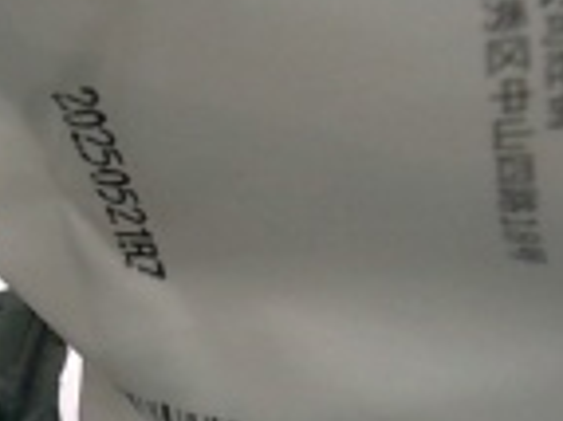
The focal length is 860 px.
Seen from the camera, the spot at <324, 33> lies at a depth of 6.3 centimetres.
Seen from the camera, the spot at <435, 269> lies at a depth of 6.7 centimetres.
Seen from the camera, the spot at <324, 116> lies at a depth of 6.5 centimetres.
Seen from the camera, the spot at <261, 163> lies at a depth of 6.7 centimetres.
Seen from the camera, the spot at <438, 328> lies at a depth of 6.8 centimetres.
